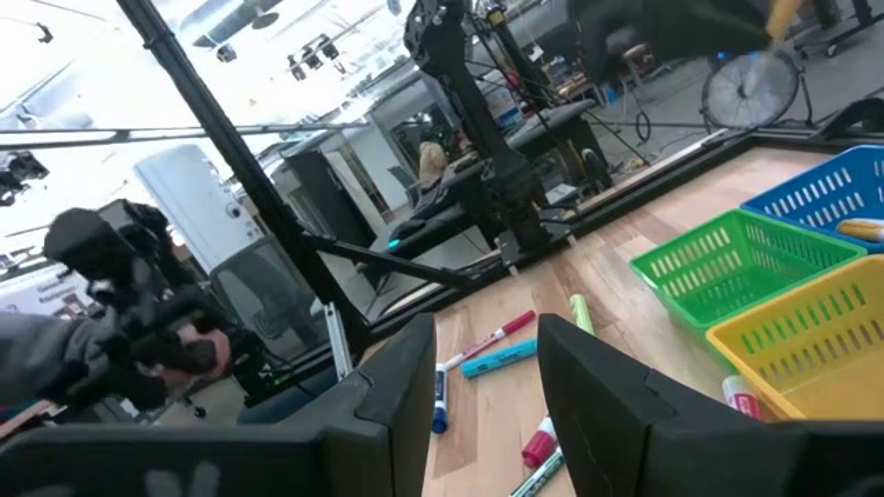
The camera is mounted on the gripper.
Give the lateral move that would center the gripper on the green marker seen at [578, 301]. In cm, please.
Answer:
14.2cm to the right
What's the forward offset of the green marker seen at [578, 301] from the fingertips along the tool axis, in cm?
Answer:
36.7cm
